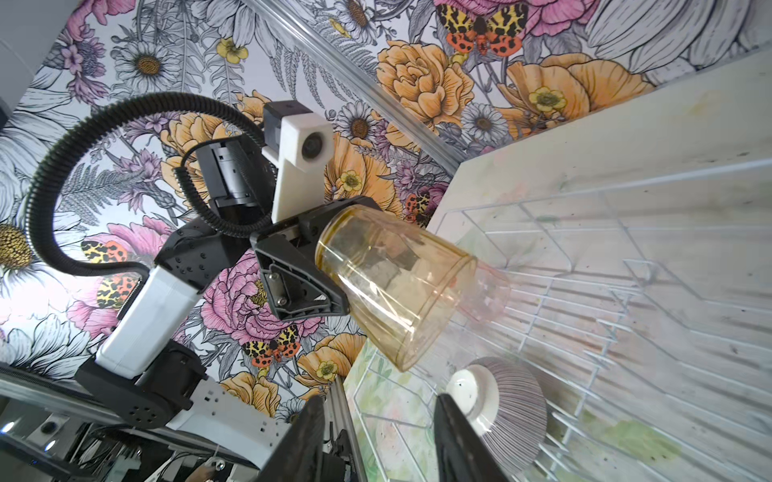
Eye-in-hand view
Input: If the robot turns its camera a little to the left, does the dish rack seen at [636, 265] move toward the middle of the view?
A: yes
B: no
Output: B
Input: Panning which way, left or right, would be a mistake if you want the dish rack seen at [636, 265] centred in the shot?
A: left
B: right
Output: A
